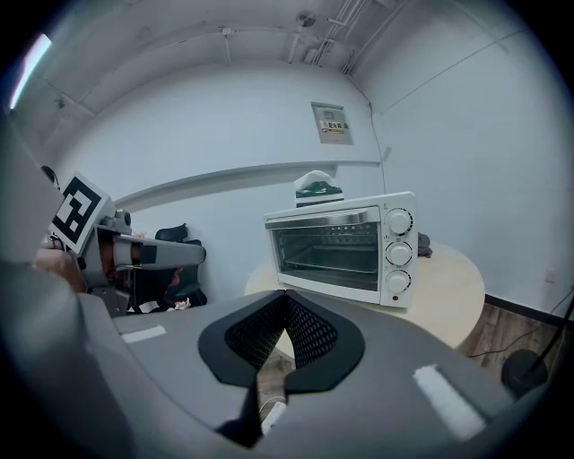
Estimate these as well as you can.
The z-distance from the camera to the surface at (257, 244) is 129.5 cm.
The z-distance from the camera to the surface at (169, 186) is 104.9 cm.
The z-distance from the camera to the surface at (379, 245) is 24.6 cm.
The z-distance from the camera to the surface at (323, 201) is 41.1 cm.
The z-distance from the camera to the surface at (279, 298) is 9.5 cm.
